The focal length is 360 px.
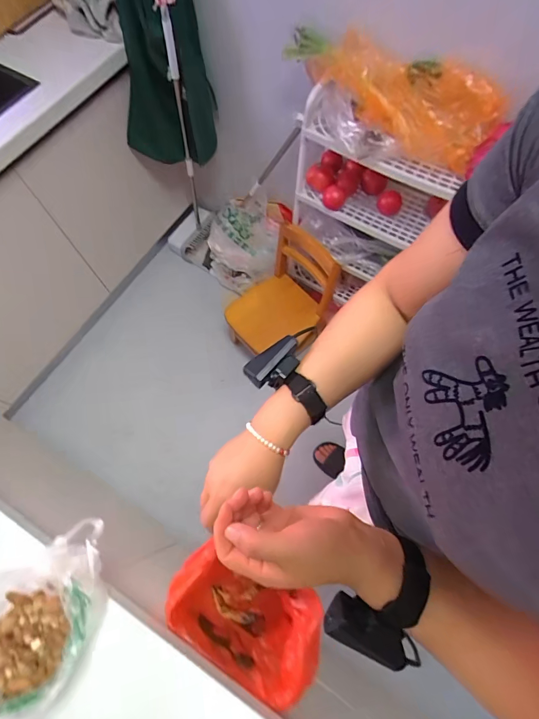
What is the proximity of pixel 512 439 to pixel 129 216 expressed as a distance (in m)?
1.55

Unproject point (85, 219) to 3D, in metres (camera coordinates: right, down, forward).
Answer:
(-0.683, -0.517, 1.351)

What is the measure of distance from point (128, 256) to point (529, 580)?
1.71 metres

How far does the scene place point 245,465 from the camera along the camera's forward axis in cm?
40.5

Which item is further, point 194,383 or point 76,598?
point 194,383

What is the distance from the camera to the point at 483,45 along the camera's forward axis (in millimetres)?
690

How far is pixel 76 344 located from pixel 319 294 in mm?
1150

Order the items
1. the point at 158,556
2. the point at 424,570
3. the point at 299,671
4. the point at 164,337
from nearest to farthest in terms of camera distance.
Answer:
the point at 424,570 → the point at 299,671 → the point at 158,556 → the point at 164,337

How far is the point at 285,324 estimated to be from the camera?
4.697 ft

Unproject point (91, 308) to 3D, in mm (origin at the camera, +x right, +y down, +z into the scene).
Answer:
(-817, -233, 1676)

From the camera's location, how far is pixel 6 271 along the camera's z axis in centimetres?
134.3

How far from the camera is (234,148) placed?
4.066ft

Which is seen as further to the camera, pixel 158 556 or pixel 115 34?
pixel 115 34

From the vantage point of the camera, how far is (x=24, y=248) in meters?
1.32

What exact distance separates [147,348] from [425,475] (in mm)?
1829

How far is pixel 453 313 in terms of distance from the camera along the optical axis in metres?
0.28

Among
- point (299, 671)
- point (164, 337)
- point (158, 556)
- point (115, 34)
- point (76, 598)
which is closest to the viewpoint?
point (76, 598)

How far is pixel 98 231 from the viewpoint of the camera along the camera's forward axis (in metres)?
1.43

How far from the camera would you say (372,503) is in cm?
48.2

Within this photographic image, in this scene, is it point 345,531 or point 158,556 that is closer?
point 345,531

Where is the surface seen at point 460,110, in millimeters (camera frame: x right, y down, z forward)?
(446, -584, 854)

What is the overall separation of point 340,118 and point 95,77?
2.351 feet

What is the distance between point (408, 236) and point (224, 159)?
0.70 meters
